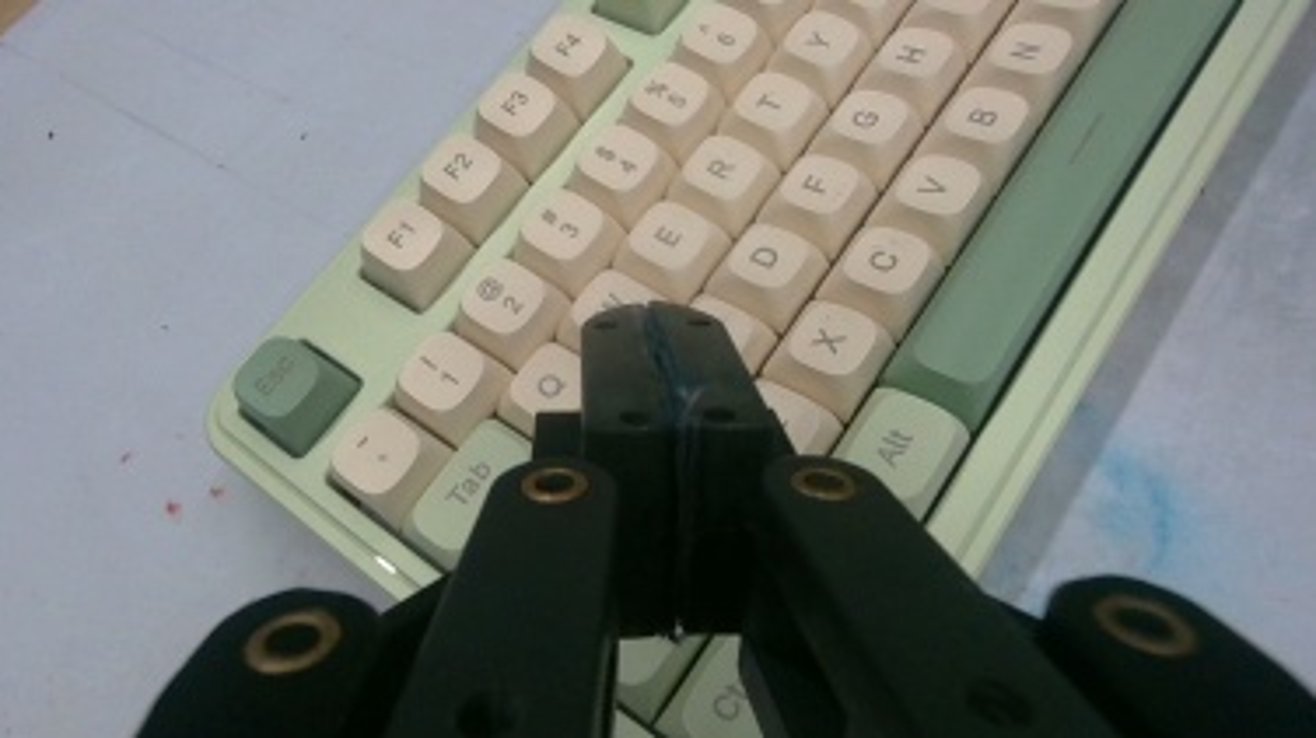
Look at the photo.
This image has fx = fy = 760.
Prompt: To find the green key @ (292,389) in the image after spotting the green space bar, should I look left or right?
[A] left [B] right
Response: A

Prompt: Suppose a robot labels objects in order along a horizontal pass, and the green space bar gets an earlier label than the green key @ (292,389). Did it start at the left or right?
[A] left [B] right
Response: B

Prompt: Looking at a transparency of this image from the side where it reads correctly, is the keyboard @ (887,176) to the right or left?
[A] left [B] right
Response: B

